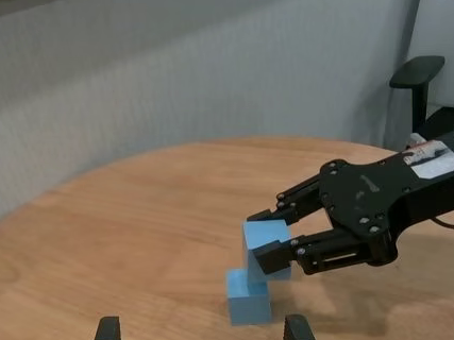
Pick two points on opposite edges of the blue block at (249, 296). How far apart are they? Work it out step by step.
Real size: about 2.9 cm
Edges: (227, 299), (268, 294)
Size in the image = sqrt((268 - 227)^2 + (299 - 294)^2) = 41 px
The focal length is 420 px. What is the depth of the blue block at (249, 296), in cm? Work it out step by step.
Depth = focal length * real size / size in the image = 420 * 2.9 / 41 = 29.7 cm
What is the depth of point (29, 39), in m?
0.47
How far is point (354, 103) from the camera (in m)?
1.13
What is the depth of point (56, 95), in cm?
51.9
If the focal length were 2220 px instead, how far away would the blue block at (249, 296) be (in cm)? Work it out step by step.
Depth = focal length * real size / size in the image = 2220 * 2.9 / 41 = 157.0 cm
